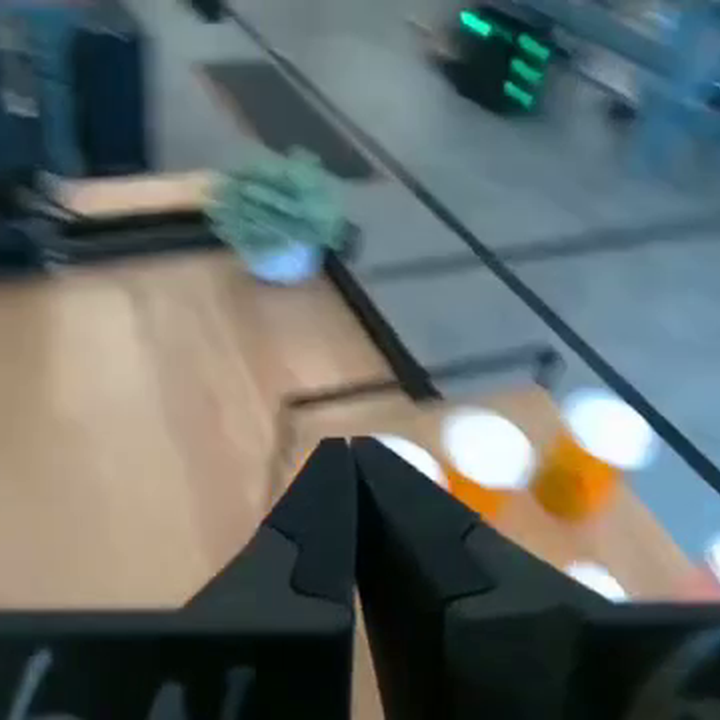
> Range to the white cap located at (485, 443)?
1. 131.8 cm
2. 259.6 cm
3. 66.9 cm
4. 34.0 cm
4
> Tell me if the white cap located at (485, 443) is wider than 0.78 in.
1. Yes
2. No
1
